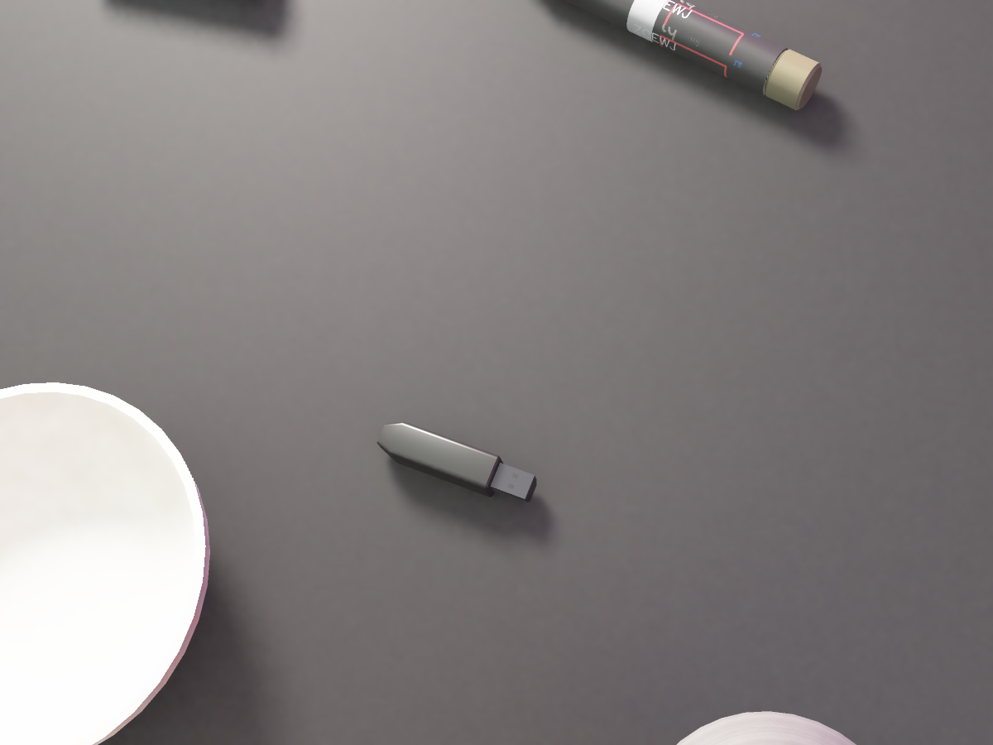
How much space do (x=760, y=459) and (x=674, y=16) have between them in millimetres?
153

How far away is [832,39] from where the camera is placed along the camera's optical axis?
0.433 meters

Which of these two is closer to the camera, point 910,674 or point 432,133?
point 910,674

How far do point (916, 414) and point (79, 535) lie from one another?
0.265m

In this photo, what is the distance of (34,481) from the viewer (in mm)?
412

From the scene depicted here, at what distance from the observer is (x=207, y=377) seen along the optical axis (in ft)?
1.391

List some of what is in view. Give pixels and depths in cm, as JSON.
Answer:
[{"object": "plug", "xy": [454, 462], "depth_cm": 38.8}]

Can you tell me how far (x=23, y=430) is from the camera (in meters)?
0.404

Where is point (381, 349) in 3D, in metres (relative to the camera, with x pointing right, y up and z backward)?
(-0.038, 0.008, -0.418)

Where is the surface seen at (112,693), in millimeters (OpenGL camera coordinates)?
(-116, -97, -382)

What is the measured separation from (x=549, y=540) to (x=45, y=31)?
280mm

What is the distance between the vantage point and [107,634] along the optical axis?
39.4 cm

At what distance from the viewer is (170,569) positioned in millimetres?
395

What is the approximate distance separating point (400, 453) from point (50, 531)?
0.389 ft

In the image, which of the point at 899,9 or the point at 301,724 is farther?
the point at 899,9

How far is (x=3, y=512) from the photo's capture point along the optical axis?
41.1 centimetres

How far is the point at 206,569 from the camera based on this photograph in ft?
1.204
